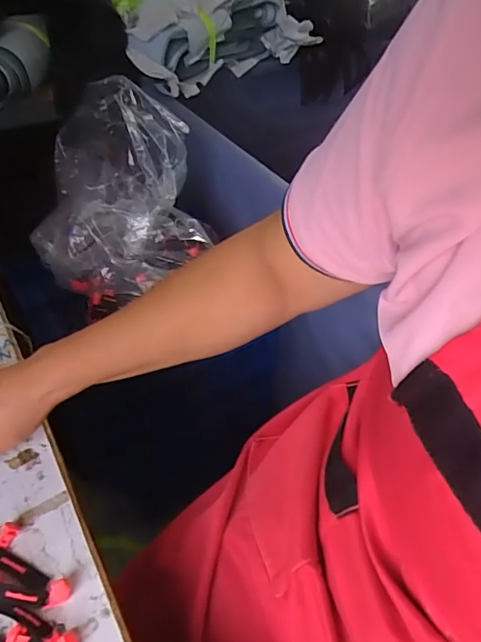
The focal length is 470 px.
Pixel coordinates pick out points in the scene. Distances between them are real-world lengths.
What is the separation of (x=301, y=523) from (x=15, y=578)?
0.207 meters

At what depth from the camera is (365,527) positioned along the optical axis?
0.310 meters

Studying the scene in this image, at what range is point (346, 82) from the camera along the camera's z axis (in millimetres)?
1290

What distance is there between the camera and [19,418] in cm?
34.4

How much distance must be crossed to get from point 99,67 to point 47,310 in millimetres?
577

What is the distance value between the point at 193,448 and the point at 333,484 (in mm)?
482

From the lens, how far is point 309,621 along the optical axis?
337 millimetres

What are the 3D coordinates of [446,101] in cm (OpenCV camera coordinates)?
(7.9, -8.4, 17.9)

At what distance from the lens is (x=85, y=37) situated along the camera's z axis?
3.178ft

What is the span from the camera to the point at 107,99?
0.780m

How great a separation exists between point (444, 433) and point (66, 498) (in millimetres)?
292

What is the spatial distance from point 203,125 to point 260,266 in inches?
21.76

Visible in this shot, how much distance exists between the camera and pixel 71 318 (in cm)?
78.7

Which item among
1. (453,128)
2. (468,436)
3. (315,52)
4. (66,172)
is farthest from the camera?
(315,52)

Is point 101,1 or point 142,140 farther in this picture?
point 101,1

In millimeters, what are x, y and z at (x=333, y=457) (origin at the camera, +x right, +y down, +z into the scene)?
(72, 107, 365)

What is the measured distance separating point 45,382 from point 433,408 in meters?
0.269

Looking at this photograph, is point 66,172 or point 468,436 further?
point 66,172

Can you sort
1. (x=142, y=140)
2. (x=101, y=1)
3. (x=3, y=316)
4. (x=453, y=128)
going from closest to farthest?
(x=453, y=128)
(x=3, y=316)
(x=142, y=140)
(x=101, y=1)

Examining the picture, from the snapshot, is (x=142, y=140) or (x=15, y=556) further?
(x=142, y=140)

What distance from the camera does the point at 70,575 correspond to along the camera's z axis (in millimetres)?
331

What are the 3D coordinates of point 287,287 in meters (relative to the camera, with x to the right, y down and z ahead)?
(0.039, -0.028, 0.387)

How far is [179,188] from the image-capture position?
756mm
